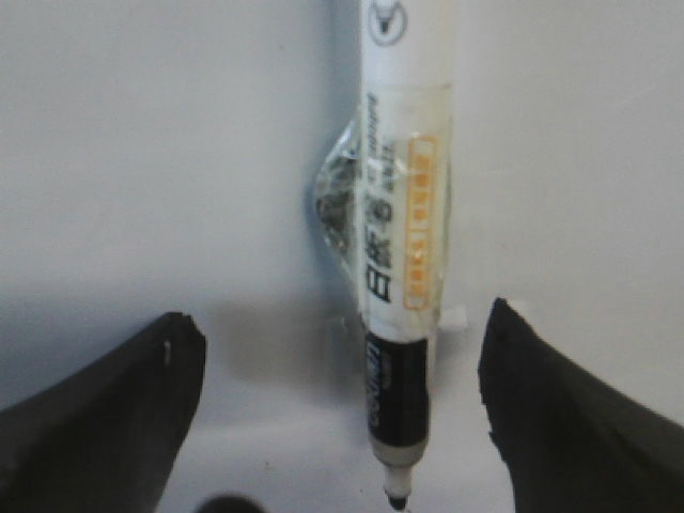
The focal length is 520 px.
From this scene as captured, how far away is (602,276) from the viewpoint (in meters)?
0.14

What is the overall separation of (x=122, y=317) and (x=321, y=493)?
8.4 cm

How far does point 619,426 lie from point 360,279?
2.16 inches

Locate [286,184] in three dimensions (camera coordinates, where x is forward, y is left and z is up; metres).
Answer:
(0.123, 0.013, 0.011)

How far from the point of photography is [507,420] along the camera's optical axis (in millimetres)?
102

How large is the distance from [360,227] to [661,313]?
102 mm

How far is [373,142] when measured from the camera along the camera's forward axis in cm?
9.8

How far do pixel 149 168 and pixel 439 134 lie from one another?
63 millimetres

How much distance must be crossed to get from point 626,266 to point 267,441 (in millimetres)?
111

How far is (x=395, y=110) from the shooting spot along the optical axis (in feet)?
0.31

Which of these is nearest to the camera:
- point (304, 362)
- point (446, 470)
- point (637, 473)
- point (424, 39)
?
point (637, 473)

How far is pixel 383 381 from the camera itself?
0.12 metres

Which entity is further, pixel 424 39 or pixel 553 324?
pixel 553 324

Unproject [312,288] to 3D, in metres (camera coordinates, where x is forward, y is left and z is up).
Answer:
(0.135, 0.008, -0.014)

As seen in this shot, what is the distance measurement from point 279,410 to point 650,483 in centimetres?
10.1

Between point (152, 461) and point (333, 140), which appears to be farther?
point (333, 140)

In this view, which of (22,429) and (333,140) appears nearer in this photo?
(22,429)

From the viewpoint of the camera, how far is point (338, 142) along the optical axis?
0.12 meters

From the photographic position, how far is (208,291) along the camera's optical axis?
0.13 m

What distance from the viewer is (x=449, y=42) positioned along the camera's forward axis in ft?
0.31

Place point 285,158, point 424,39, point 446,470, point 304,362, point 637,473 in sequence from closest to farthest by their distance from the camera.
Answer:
point 637,473
point 424,39
point 285,158
point 304,362
point 446,470

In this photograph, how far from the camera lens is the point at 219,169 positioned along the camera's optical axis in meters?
0.12

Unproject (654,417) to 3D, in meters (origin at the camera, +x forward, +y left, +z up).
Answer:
(0.076, -0.045, -0.027)
